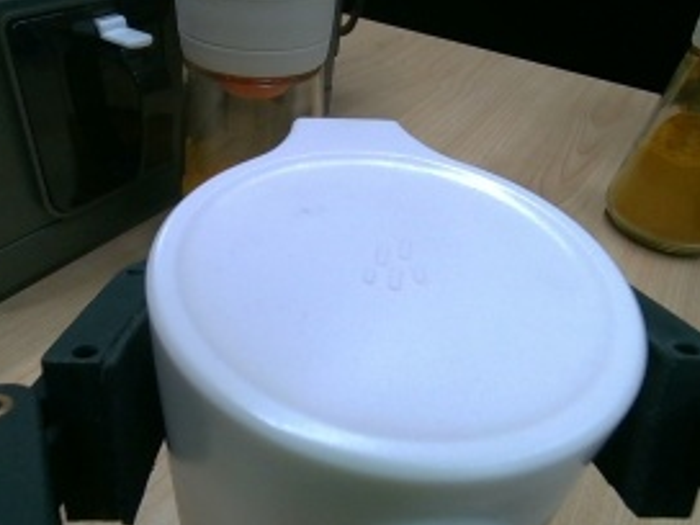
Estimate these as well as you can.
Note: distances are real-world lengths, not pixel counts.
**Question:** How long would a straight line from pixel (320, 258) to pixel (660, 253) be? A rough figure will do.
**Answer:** I get 31 centimeters.

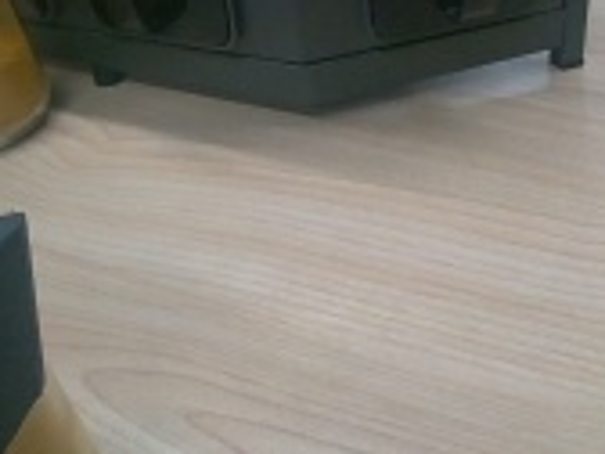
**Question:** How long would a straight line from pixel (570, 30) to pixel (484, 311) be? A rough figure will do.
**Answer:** I get 18 centimeters.

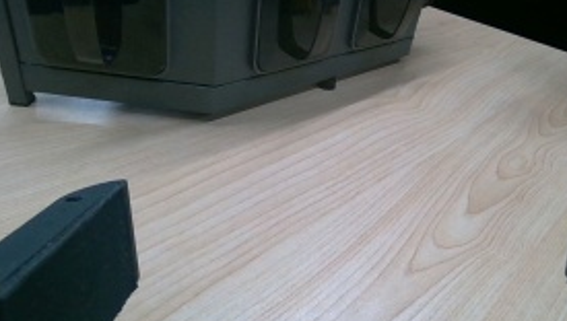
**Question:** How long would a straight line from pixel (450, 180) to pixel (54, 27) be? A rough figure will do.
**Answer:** I get 28 centimeters.

